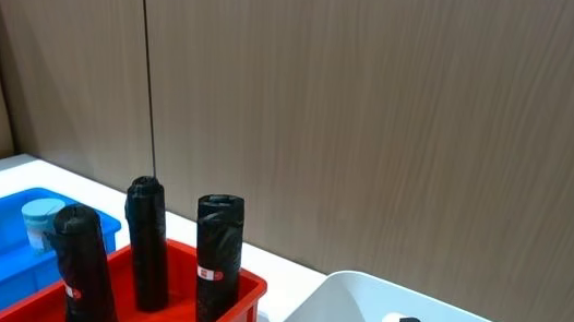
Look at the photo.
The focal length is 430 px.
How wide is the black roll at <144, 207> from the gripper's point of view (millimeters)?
37 millimeters, roughly.
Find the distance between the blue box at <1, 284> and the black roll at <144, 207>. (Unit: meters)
Straight line: 0.161 meters.
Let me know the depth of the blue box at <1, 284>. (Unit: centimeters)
The blue box at <1, 284> sits about 43.2 centimeters away.
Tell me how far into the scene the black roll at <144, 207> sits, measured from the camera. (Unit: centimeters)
44.9 centimeters, roughly.
